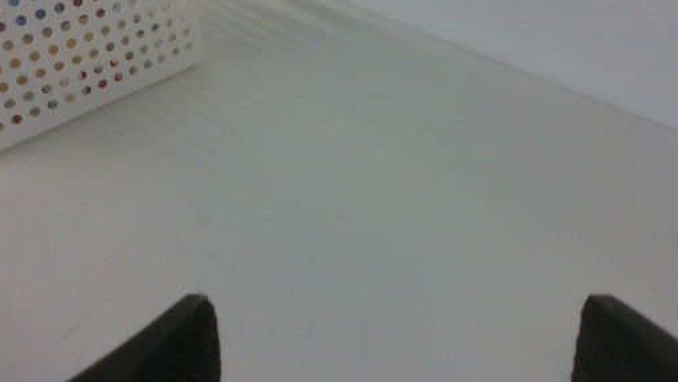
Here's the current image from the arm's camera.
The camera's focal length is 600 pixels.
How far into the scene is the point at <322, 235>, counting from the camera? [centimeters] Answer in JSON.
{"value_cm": 46}
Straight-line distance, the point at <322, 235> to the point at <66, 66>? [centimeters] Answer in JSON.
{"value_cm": 28}
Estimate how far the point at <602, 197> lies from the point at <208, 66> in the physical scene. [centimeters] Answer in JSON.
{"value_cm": 41}
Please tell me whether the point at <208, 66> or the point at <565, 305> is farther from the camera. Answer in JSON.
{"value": "point at <208, 66>"}
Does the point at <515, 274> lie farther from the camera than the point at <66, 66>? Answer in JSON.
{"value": false}
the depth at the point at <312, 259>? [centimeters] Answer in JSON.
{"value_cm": 44}
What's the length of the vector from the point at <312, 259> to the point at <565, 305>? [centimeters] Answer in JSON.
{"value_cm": 18}
